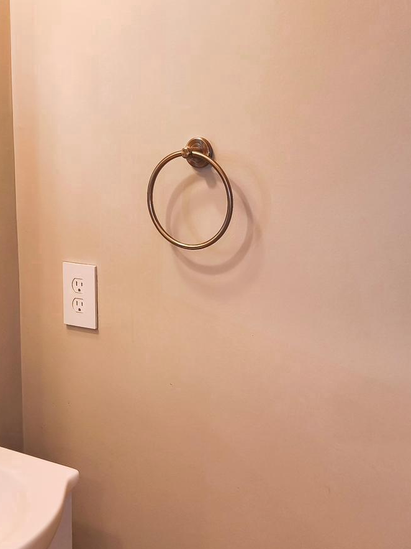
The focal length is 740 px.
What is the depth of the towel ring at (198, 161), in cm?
125.7
